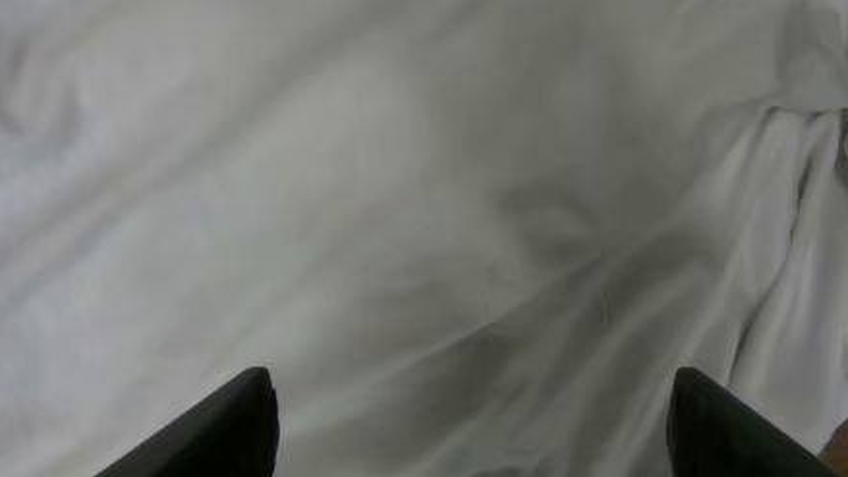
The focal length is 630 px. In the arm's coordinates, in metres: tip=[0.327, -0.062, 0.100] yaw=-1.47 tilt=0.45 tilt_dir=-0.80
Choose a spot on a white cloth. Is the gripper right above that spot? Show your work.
White cloth: at (466, 120)
Where the gripper would land: (349, 218)
Offset right in the image ≈ 0.039 m
Offset up in the image ≈ 0.030 m
Image right, in the arm's axes = (cos(yaw), sin(yaw)) = (cos(-1.47), sin(-1.47)) = (0.101, -0.995)
Image up, in the arm's axes = (-sin(yaw), cos(yaw)) = (0.995, 0.101)
Move = offset right * image right + offset up * image up = 0.039 * (0.101, -0.995) + 0.030 * (0.995, 0.101) = (0.034, -0.036) m
Target = tip + move = (0.327, -0.062) + (0.034, -0.036) = (0.361, -0.098) m
Length of the move = sqrt(0.034^2 + (-0.036)^2) = 0.050 m
Lined up (within 0.02 m)? 0.050 >= 0.02, so no
